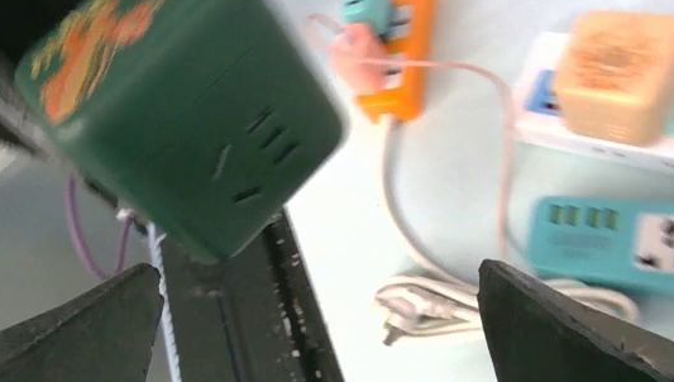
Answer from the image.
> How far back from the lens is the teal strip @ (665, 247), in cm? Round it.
approximately 31 cm
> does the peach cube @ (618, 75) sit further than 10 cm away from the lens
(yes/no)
yes
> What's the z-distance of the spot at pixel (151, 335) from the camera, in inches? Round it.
approximately 5 in
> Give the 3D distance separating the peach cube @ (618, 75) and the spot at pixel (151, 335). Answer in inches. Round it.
approximately 11 in
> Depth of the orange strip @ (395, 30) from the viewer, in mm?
approximately 470 mm
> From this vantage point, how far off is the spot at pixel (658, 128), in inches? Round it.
approximately 12 in
